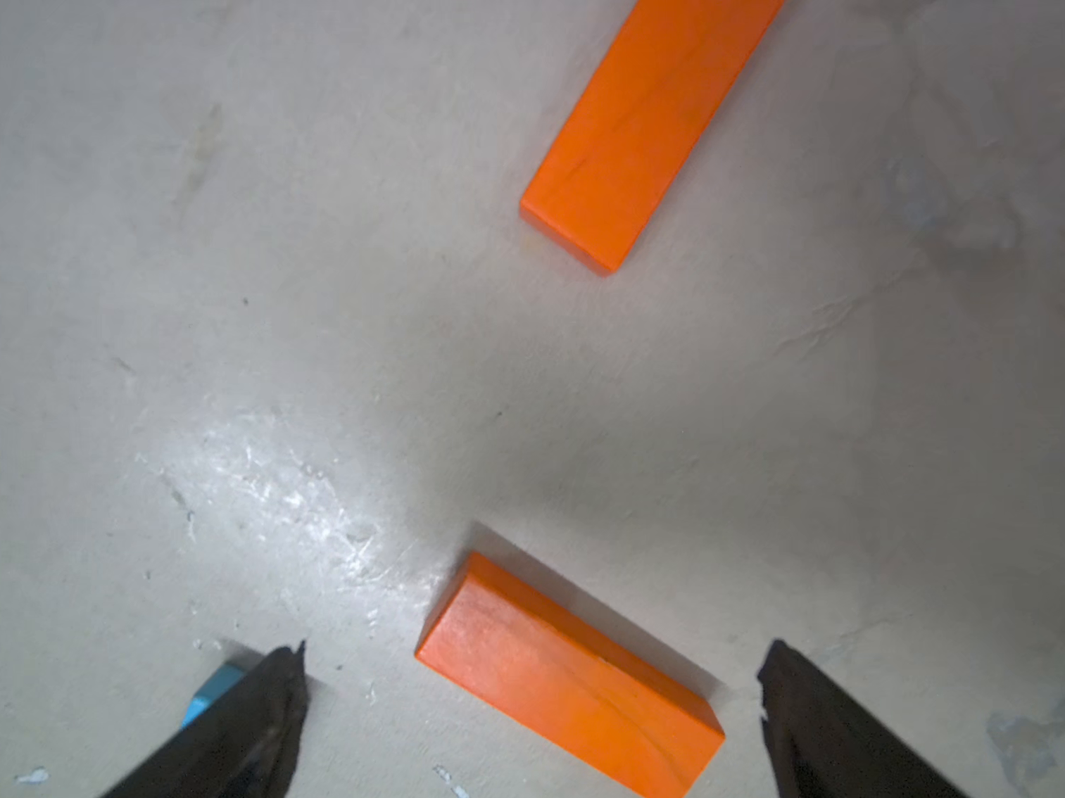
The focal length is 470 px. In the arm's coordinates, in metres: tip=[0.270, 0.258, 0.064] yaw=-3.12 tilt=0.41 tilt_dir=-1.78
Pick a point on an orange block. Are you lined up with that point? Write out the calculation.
Orange block: pixel (507, 643)
Spot straight below the gripper: (523, 607)
Offset right in the image ~ -0.004 m
Offset up in the image ~ -0.009 m
Image right, in the arm's axes = (cos(yaw), sin(yaw)) = (cos(-3.12), sin(-3.12)) = (-1.000, -0.022)
Image up, in the arm's axes = (-sin(yaw), cos(yaw)) = (0.022, -1.000)
Move = offset right * image right + offset up * image up = -0.004 * (-1.000, -0.022) + (-0.009) * (0.022, -1.000) = (0.004, 0.009) m
Target = tip + move = (0.270, 0.258) + (0.004, 0.009) = (0.274, 0.267) m
Length of the move = sqrt(0.004**2 + 0.009**2) = 0.010 m
Lined up (within 0.02 m)? 0.010 < 0.02, so yes
